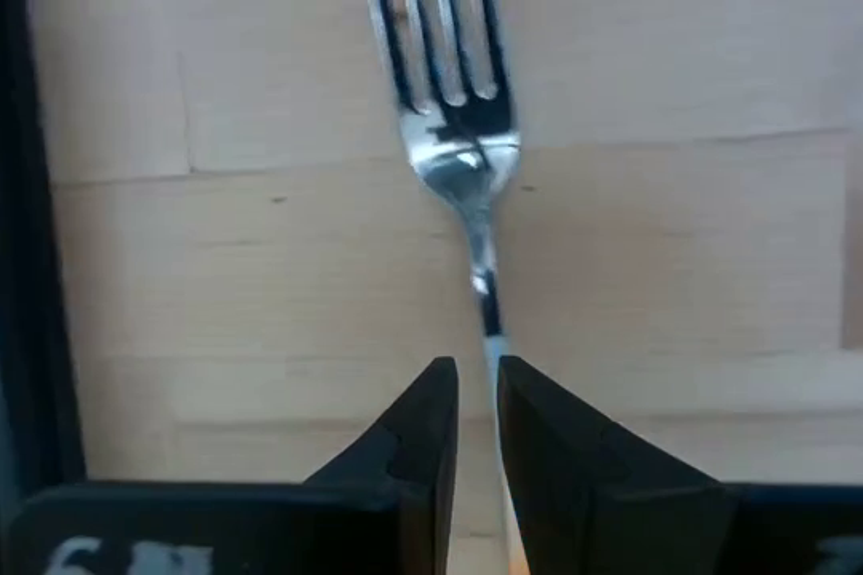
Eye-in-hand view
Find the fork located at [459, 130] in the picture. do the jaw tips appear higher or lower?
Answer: Lower.
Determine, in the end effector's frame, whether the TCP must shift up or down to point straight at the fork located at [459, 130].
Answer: Up.
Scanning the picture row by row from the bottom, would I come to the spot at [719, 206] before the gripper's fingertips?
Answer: No.
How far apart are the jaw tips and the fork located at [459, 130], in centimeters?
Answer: 5.5 centimeters.
